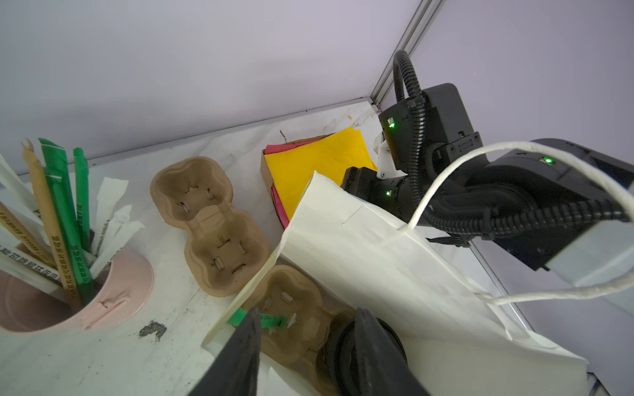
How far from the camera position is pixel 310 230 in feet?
0.722

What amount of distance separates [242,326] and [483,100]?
0.568m

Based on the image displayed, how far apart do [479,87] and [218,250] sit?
571mm

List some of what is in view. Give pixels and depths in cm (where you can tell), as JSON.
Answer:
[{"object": "coffee cup", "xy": [337, 357], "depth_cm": 24.4}, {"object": "cardboard carrier", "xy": [292, 298], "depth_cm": 35.6}, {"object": "green straw", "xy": [264, 320]}]

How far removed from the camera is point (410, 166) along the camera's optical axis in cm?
20.6

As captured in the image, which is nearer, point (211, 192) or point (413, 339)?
point (413, 339)

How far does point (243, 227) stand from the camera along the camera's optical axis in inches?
13.77

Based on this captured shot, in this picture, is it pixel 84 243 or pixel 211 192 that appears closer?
pixel 84 243

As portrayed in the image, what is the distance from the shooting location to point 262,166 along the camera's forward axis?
0.424 metres

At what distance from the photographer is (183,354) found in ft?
0.991

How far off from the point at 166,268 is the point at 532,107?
2.160ft

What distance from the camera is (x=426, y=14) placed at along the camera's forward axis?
0.463m

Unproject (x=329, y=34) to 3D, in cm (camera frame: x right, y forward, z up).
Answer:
(3.4, 42.2, 28.5)

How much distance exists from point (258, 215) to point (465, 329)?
1.063ft

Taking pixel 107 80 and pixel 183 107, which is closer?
pixel 107 80

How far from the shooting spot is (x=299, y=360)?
0.302m

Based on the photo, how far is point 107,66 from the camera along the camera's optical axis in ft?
0.982

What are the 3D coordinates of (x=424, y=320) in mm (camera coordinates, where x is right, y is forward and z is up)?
(121, 237, -125)
